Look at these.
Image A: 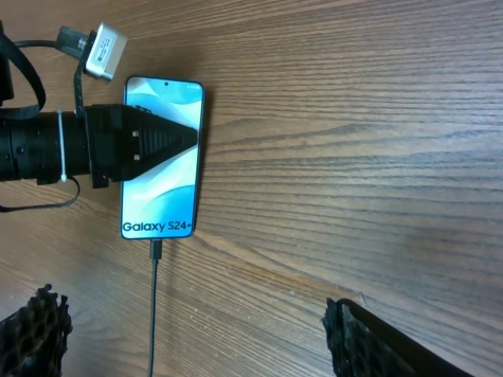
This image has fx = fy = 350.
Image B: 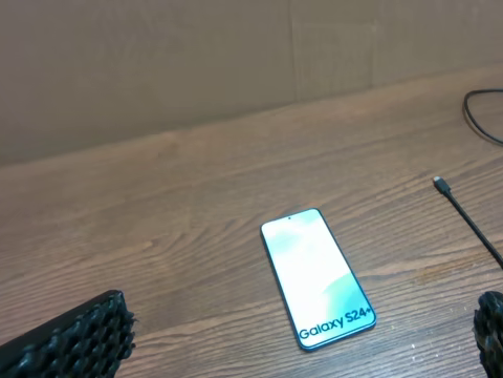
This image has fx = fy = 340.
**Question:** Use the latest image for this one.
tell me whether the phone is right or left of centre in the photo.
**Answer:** right

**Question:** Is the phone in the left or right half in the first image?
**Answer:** left

